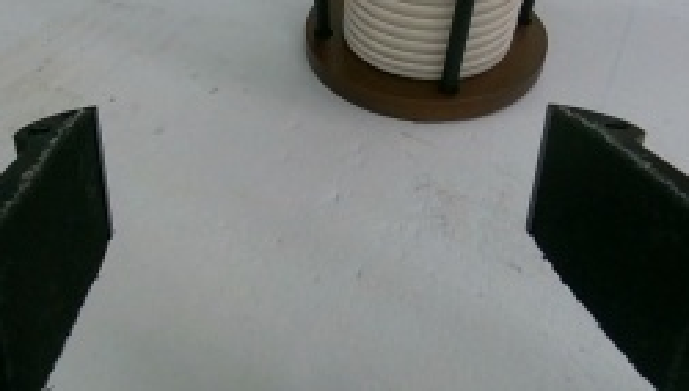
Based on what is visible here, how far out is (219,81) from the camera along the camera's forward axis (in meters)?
0.260

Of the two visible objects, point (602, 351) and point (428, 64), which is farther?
point (428, 64)

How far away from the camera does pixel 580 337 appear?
185mm

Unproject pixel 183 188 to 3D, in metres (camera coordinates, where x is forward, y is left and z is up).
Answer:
(0.217, 0.060, 0.003)

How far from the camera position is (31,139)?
0.089 m

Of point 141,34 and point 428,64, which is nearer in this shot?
point 428,64

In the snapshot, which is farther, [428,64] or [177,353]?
[428,64]

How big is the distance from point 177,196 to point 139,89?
69 millimetres

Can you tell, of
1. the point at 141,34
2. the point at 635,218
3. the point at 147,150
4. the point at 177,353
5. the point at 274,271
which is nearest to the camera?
the point at 635,218

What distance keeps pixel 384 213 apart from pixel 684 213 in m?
0.134

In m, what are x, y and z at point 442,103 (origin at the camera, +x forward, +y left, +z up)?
(0.240, -0.037, 0.036)

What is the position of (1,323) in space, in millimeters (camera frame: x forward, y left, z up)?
(69, 42, -16)

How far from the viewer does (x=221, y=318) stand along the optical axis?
0.182 metres

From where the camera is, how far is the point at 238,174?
8.77 inches

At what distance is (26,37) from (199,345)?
200 mm

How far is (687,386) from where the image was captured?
8.4 cm

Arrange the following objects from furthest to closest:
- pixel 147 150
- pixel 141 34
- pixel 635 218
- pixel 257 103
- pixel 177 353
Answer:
pixel 141 34 > pixel 257 103 > pixel 147 150 > pixel 177 353 > pixel 635 218

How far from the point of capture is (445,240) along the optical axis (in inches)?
8.12

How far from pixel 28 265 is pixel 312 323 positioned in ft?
0.378

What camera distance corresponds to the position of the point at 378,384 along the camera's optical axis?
0.563 feet

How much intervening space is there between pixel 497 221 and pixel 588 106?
0.259 feet

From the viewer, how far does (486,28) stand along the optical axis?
234 millimetres

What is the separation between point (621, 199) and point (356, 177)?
135 millimetres
